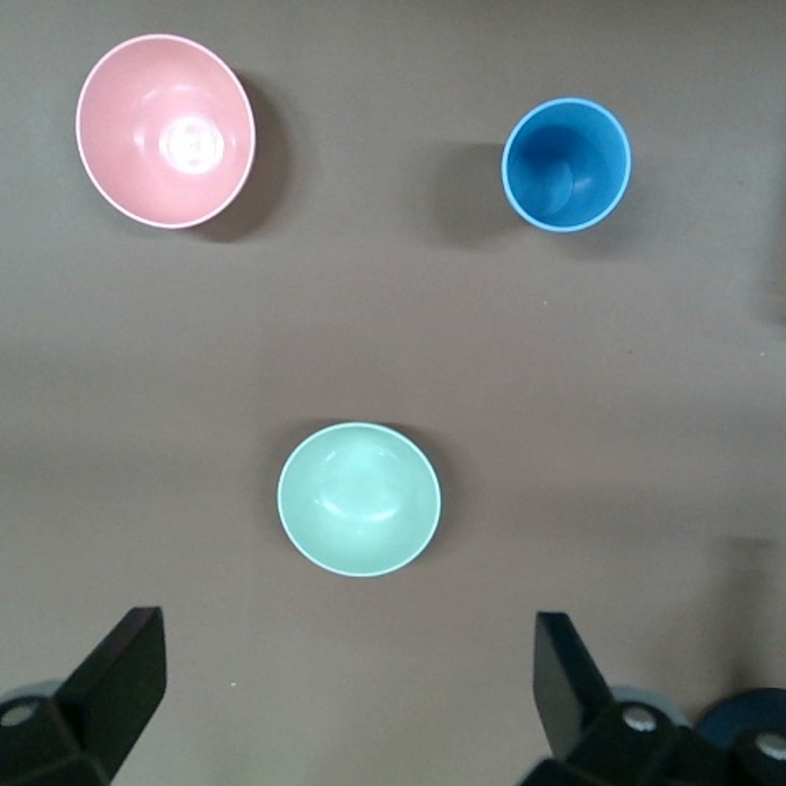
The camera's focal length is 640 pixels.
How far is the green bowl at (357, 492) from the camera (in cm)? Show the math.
Physical span: about 13.9 cm
Opposite edges: (279, 499), (439, 499)
Span in pixels = 439 - 279 = 160 px
Depth = focal length * physical span / span in pixels = 640 * 13.9 / 160 = 55.6 cm
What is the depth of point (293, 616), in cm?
61.5
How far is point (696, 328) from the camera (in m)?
0.53
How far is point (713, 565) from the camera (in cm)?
58.1
